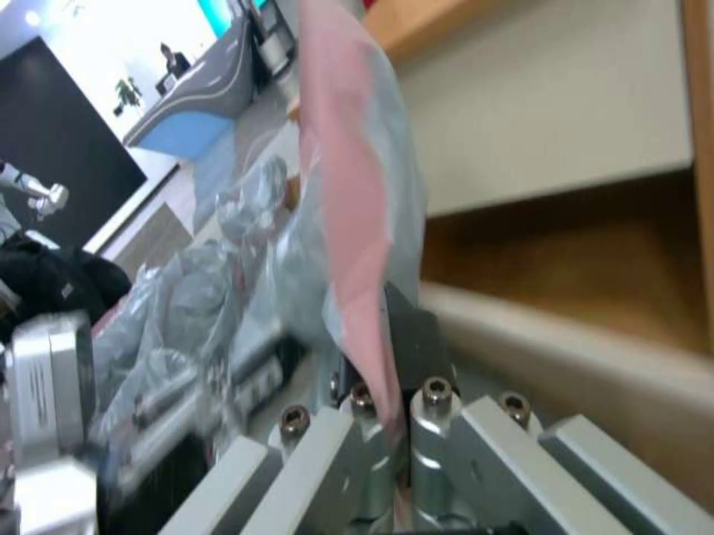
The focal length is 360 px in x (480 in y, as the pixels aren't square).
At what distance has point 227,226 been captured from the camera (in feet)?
3.467

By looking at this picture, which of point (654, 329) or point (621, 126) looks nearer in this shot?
point (621, 126)

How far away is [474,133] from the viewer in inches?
14.84

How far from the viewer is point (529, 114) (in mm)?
339

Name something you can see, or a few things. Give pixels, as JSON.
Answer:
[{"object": "curved reception-style counter", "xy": [200, 89]}]

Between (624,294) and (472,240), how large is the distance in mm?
279

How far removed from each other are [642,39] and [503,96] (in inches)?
4.10

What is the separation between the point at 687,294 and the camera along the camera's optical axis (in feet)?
1.444

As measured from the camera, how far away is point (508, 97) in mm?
338

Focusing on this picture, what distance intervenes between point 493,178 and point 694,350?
272 mm

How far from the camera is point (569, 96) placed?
0.313 m

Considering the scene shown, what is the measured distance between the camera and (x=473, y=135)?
14.91 inches

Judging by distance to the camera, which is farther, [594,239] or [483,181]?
[594,239]

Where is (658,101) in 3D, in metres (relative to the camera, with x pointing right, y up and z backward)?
(0.241, 0.101, -0.286)

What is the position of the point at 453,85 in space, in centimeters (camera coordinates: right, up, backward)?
(9.4, 13.6, -35.6)

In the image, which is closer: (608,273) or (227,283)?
(608,273)

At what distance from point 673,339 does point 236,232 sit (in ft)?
3.182

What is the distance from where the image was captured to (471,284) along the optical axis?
2.142 ft
